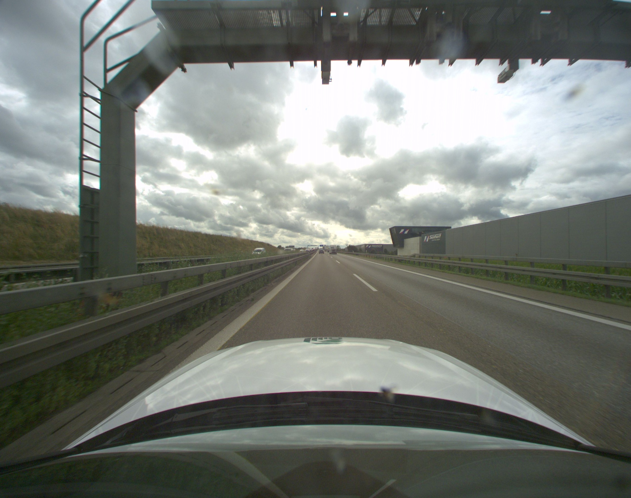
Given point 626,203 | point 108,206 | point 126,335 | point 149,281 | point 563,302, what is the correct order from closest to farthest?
point 126,335, point 149,281, point 108,206, point 563,302, point 626,203

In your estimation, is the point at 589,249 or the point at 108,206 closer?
the point at 108,206

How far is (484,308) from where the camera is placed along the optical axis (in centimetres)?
589

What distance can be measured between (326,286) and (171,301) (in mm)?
6543

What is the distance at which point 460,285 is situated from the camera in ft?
32.0

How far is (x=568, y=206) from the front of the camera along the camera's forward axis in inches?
2237

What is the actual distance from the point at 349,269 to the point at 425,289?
973 cm

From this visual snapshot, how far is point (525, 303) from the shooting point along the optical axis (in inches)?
255

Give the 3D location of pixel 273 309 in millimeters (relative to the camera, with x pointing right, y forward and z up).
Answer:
(-1196, 6054, -1559)

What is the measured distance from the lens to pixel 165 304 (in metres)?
3.82

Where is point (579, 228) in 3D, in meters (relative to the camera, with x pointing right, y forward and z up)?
(59.62, 54.30, 4.24)

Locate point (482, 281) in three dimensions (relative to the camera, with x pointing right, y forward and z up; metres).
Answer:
(7.55, 10.93, -1.57)

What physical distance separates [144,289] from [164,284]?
36cm

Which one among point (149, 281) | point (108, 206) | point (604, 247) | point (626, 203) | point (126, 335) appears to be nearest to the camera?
point (126, 335)

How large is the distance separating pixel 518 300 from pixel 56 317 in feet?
31.3

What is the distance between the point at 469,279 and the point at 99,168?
46.0 ft

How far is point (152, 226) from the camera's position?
40.7 meters

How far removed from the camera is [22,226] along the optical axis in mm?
20554

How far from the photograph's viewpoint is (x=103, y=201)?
449cm

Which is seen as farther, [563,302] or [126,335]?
[563,302]

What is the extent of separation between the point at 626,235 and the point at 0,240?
88491 millimetres

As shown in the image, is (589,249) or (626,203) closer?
(626,203)

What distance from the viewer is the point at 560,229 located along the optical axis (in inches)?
2315
